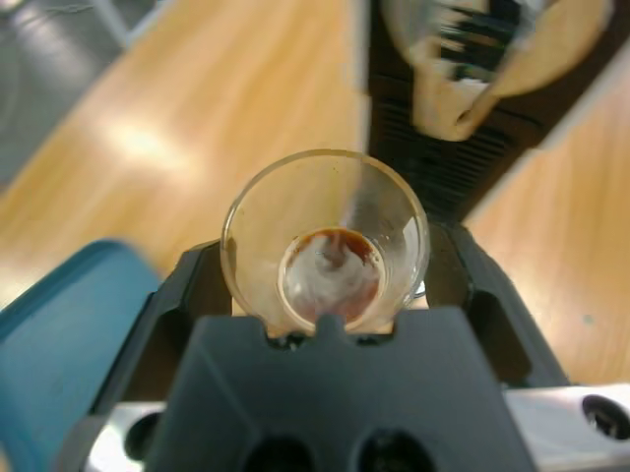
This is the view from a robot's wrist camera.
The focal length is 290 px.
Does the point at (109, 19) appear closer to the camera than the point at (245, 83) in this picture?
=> No.
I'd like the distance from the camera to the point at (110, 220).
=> 26.6 cm.
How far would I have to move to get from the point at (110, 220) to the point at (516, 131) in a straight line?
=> 31.2 cm.
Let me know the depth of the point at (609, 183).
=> 25.5 cm.
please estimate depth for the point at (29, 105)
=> 135.2 cm.
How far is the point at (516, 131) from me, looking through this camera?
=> 13.3 cm.
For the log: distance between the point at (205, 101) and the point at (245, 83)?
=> 4.7 cm.
